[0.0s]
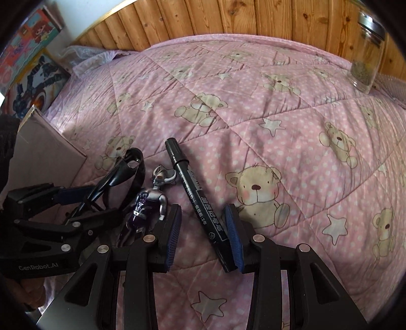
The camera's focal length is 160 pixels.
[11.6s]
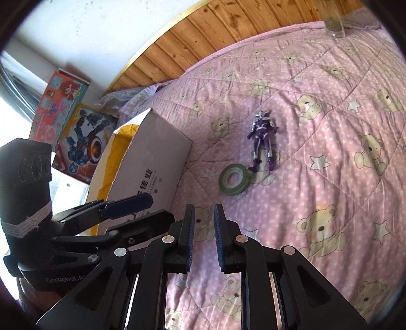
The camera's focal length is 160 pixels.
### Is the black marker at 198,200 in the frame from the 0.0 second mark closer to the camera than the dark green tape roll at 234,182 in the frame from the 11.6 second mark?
yes

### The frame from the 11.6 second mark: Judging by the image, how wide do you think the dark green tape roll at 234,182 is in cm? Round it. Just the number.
5

